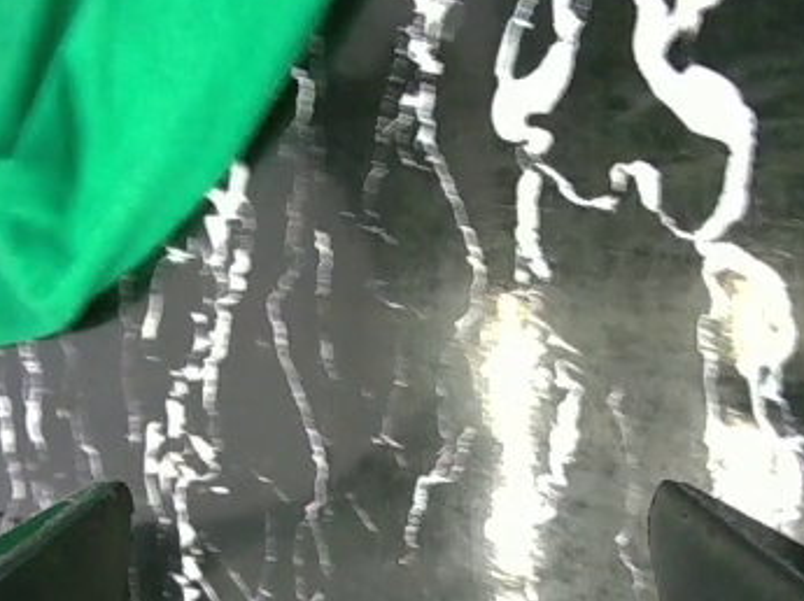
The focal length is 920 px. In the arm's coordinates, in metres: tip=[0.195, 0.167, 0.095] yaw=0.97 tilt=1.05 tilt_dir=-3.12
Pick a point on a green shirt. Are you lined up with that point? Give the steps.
Green shirt: pixel (136, 29)
Going straight down, the gripper lands at: (651, 448)
Error right in the image: about -0.181 m
Error up in the image: about 0.127 m
Image right, in the arm's axes = (cos(yaw), sin(yaw)) = (cos(0.97), sin(0.97)) = (0.565, 0.825)
Image up, in the arm's axes = (-sin(yaw), cos(yaw)) = (-0.825, 0.565)
Move = error right * image right + error up * image up = -0.181 * (0.565, 0.825) + 0.127 * (-0.825, 0.565) = (-0.207, -0.078) m
Goal = tip + move = (0.195, 0.167) + (-0.207, -0.078) = (-0.012, 0.089) m
Length of the move = sqrt((-0.207)^2 + (-0.078)^2) = 0.221 m
Lined up (within 0.02 m)? 0.221 >= 0.02, so no
